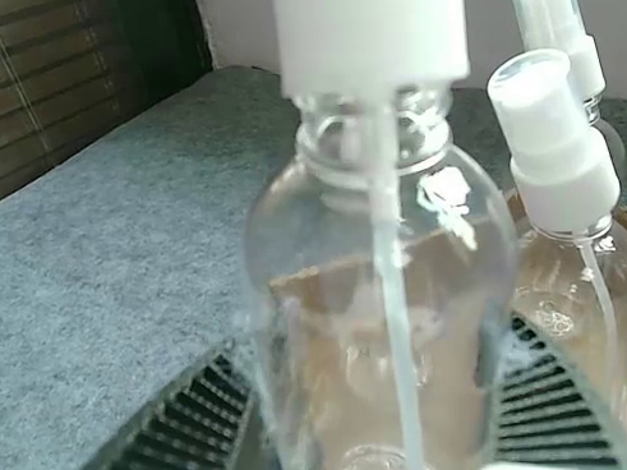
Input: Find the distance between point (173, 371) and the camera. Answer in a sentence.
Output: That's 28.1 centimetres.
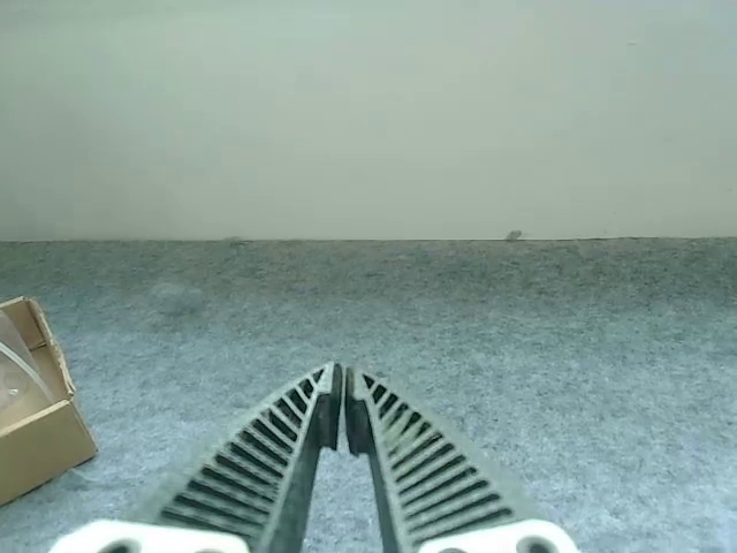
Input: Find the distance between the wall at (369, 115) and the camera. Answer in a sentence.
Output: That's 42.9 centimetres.
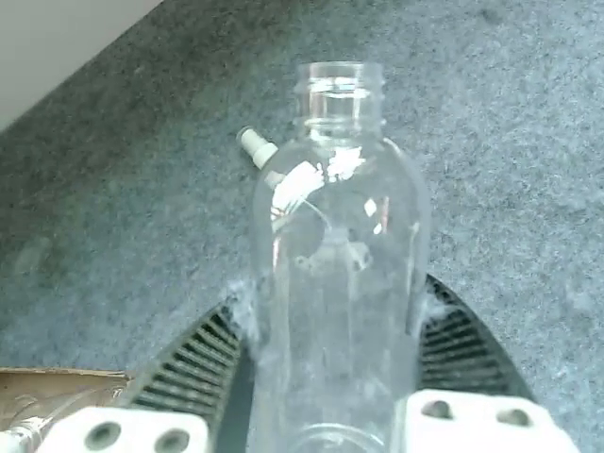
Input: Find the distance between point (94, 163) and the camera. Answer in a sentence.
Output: That's 37.9 centimetres.
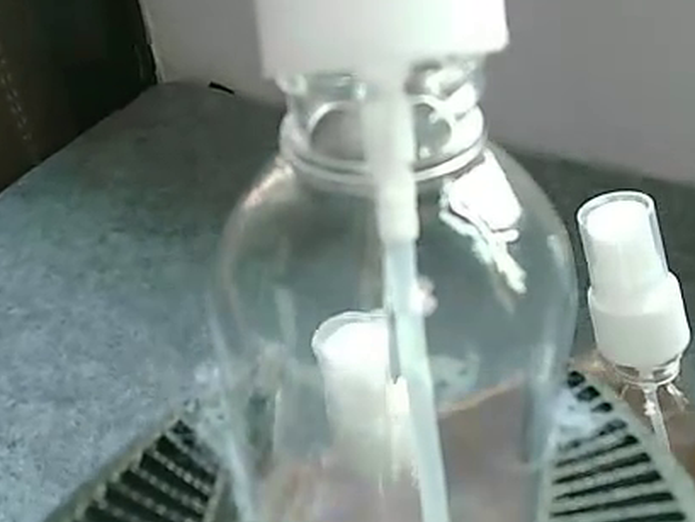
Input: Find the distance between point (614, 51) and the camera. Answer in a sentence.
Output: That's 40.6 centimetres.
